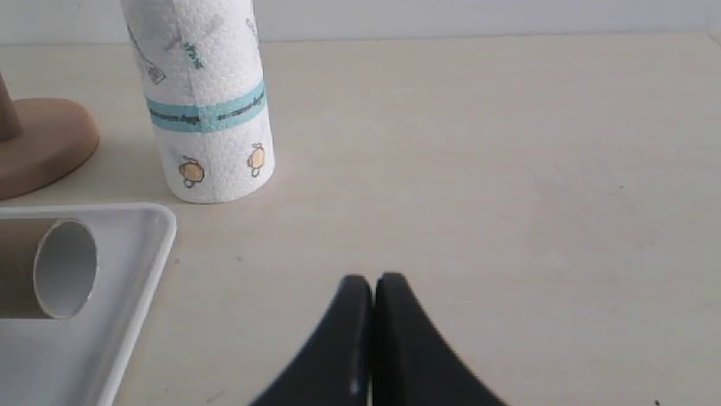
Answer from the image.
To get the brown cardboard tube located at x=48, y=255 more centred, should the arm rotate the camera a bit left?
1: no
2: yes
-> 2: yes
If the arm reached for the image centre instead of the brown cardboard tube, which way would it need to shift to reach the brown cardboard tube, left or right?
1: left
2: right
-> 1: left
